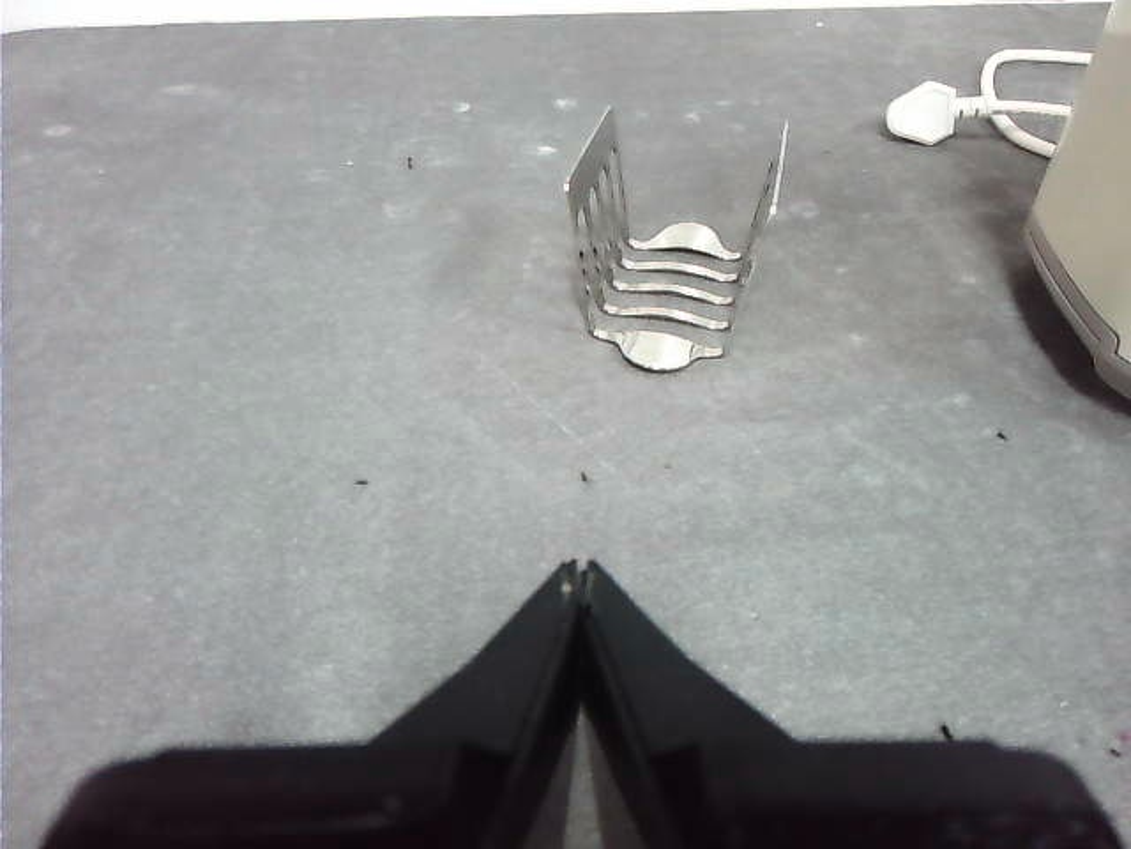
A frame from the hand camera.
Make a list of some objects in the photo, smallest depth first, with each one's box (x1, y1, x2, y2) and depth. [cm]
1. beige appliance: [1025, 0, 1131, 398], 30.3 cm
2. silver metal rack: [564, 108, 788, 371], 33.7 cm
3. white power plug: [885, 81, 958, 145], 46.1 cm

